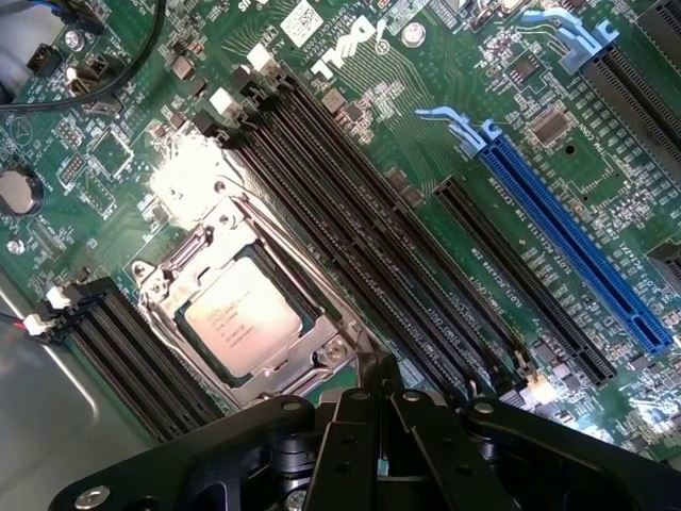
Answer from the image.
the spot at pixel (667, 302) depth value (m) = 0.143
depth at the spot at pixel (634, 442) (m) = 0.155
camera-to-cpu near (236, 316) distance (m) = 0.174
the spot at pixel (44, 357) vs the spot at pixel (118, 82) closest = spot at pixel (118, 82)
